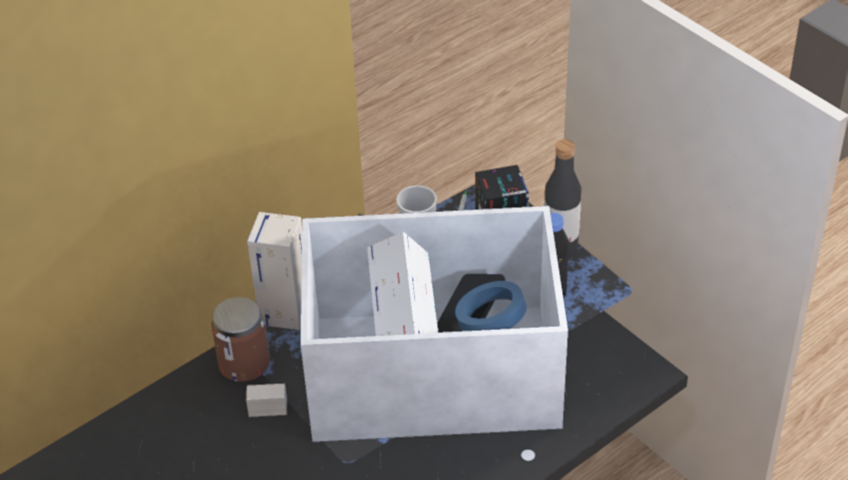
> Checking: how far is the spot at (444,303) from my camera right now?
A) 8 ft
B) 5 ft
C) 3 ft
A)
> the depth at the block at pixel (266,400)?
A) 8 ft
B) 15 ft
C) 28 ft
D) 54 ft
A)
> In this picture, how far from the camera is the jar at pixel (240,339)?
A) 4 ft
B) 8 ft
B)
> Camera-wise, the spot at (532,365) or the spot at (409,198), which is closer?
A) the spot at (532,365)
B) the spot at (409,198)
A)
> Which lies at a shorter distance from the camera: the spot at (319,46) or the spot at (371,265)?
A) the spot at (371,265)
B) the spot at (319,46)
A)
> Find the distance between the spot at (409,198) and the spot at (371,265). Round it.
1 ft
